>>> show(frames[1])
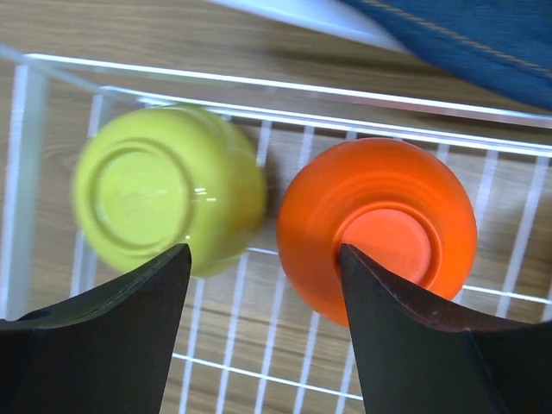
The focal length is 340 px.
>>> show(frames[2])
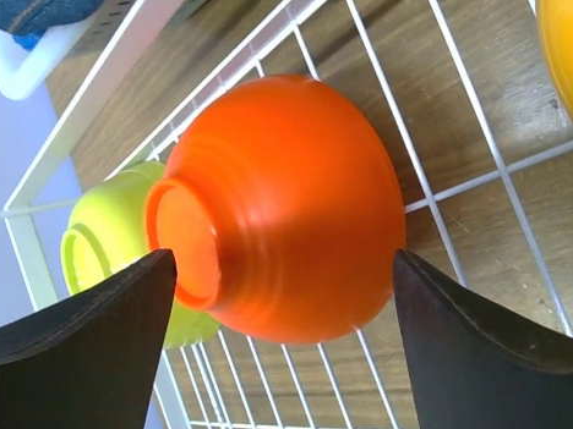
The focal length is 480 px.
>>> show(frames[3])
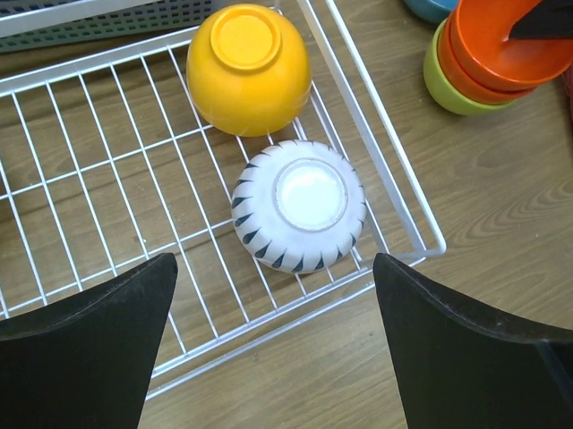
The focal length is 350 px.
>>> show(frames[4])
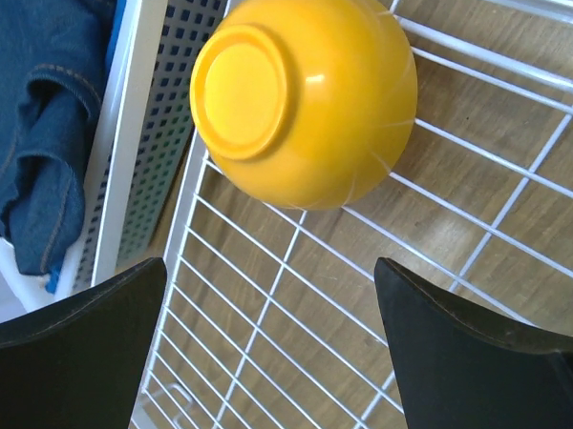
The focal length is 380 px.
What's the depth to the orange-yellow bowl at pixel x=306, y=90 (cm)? ~14.0 centimetres
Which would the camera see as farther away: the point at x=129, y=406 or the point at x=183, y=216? the point at x=183, y=216
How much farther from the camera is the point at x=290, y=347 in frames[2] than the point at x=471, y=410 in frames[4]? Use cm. 23.1 centimetres
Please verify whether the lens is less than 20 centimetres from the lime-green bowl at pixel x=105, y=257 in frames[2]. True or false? false
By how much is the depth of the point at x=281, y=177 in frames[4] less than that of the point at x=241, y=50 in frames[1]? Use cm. 9.2 centimetres
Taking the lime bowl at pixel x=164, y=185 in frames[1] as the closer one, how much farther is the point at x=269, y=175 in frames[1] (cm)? ~8.8 centimetres
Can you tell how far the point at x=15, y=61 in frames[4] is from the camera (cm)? ~25.2 centimetres
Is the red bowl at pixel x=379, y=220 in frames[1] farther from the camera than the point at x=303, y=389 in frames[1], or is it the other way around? the point at x=303, y=389 in frames[1]
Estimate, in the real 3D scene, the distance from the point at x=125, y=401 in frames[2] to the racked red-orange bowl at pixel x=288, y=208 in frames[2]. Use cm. ~7.1 centimetres
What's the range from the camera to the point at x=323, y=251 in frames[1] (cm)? ~15.3 centimetres
